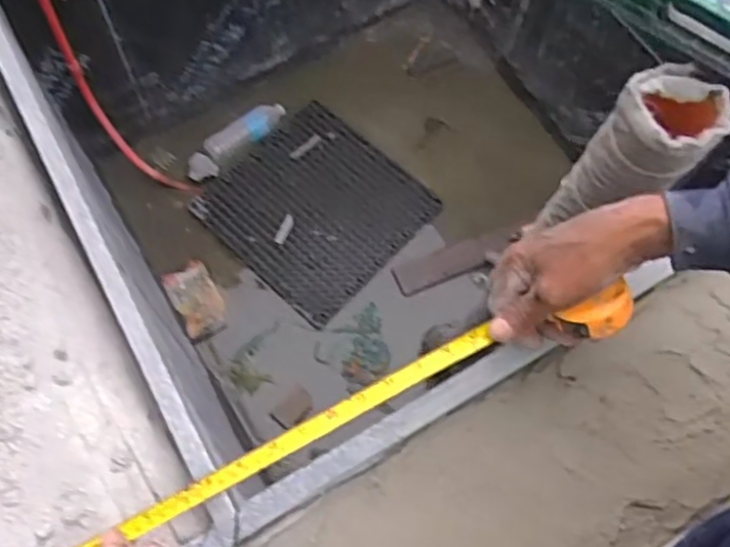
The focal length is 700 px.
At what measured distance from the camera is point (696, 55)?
0.668 m

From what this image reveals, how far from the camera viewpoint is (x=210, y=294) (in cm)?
177.9

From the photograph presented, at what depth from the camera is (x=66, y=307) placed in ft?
2.070

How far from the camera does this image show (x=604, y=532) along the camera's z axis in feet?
1.820

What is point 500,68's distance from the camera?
2.022m

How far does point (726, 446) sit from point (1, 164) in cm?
71.4

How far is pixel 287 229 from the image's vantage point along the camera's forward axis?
185.5cm

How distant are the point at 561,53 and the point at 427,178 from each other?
49.2 centimetres

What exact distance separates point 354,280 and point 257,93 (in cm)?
60.0

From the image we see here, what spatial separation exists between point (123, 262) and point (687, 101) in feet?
4.469

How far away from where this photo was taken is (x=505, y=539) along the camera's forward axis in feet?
1.792

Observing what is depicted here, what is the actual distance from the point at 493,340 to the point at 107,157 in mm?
1524

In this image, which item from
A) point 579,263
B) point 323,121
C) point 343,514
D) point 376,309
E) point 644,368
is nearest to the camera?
point 579,263

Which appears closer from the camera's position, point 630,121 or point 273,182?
point 630,121

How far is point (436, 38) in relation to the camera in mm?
2081

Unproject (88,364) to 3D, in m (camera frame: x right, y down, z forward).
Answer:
(-0.246, 0.081, 0.612)

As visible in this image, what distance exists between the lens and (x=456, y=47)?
2.065 m

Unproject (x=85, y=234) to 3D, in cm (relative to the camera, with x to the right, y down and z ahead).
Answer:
(-24.3, -3.4, 59.7)

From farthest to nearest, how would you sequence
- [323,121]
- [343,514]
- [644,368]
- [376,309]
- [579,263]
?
1. [323,121]
2. [376,309]
3. [644,368]
4. [343,514]
5. [579,263]

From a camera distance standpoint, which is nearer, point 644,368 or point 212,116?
point 644,368

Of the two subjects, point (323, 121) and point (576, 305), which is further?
point (323, 121)

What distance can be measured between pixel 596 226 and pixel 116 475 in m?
0.430

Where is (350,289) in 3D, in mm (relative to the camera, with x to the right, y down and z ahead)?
(-39, 42, 1806)
